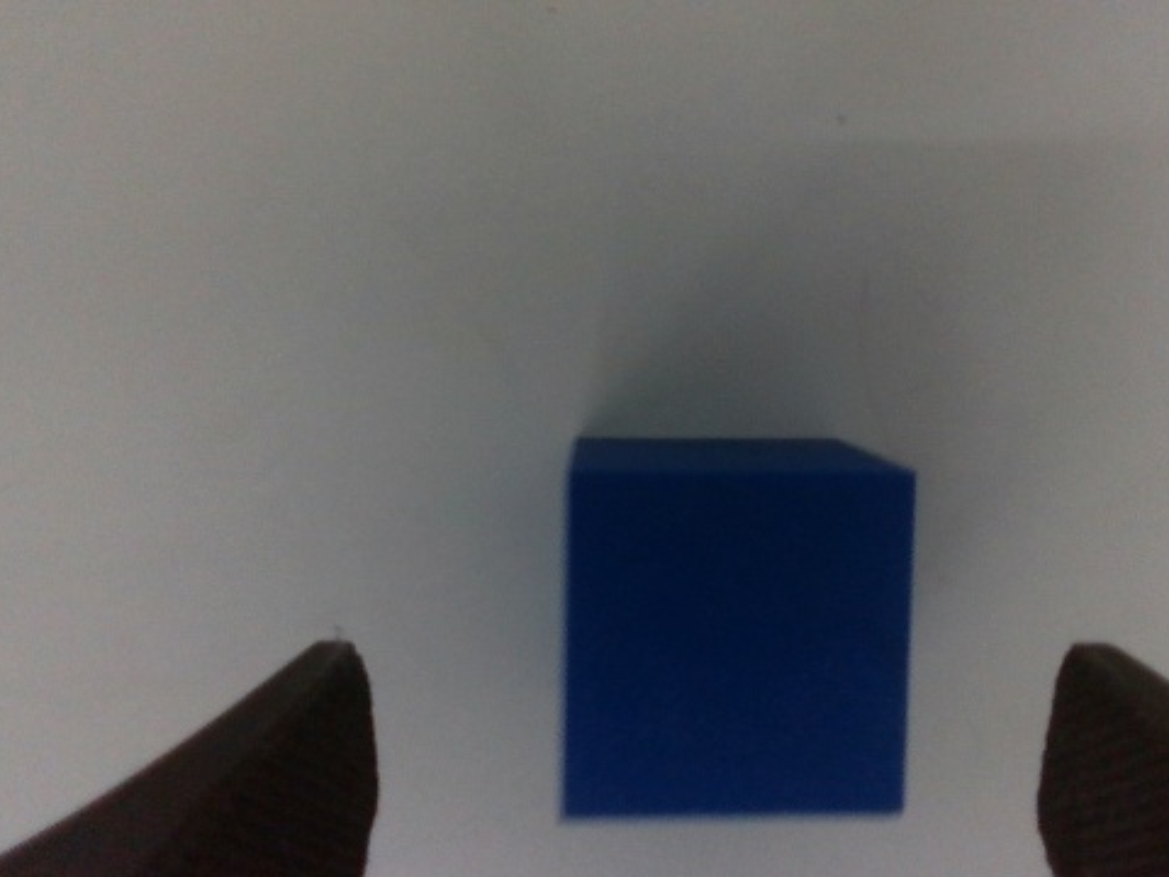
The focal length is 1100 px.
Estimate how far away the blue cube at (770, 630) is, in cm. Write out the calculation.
Real size ≈ 4.7 cm
Opposite edges: (566, 627), (910, 633)
Size in pixels = √((910 - 566)² + (633 - 627)²) = 344 px
Depth = focal length × real size / size in pixels = 1100 × 4.7 / 344 = 15.0 cm
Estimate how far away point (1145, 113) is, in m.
0.196
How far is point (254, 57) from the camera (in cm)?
18.9
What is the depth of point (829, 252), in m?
0.195
